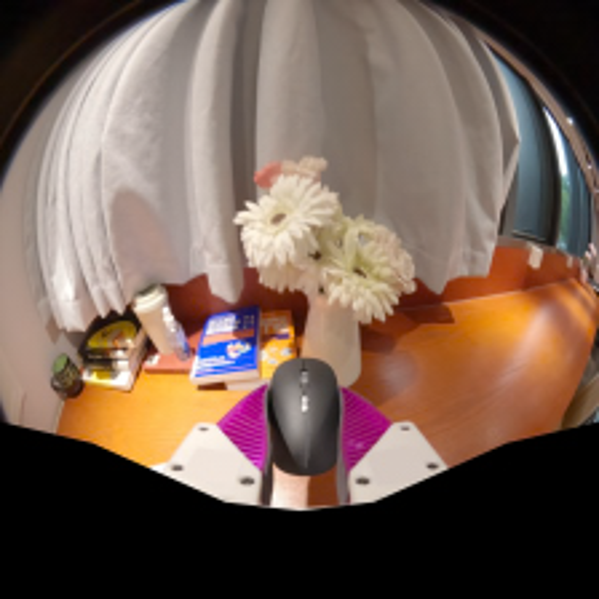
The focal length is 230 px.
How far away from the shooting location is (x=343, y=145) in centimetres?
38.3

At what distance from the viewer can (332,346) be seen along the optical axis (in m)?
0.391

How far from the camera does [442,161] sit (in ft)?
0.979

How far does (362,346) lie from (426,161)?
0.426 meters

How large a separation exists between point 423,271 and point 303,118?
1.185 feet

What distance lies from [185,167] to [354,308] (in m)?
0.418

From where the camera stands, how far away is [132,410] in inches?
14.63

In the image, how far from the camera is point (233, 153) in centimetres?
33.0

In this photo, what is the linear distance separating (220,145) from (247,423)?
0.348 metres

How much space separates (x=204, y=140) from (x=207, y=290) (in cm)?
37.6

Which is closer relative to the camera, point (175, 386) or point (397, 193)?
point (397, 193)

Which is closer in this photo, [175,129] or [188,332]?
[175,129]

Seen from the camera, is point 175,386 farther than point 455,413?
Yes

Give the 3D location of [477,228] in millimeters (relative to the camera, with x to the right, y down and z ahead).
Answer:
(413, -163, 407)

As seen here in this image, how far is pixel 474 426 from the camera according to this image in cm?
30.1

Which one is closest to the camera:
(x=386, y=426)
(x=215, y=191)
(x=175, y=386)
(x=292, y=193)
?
(x=386, y=426)

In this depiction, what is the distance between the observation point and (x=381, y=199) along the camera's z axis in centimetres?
45.2

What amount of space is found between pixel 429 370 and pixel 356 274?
0.342 meters

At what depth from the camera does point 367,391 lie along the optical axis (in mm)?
425

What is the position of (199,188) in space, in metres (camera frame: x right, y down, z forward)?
(-0.151, -0.165, 0.300)

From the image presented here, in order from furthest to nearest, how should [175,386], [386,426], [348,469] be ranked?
[175,386], [386,426], [348,469]

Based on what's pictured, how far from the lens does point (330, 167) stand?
391 millimetres

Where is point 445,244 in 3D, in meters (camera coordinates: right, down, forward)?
(0.264, -0.098, 0.358)
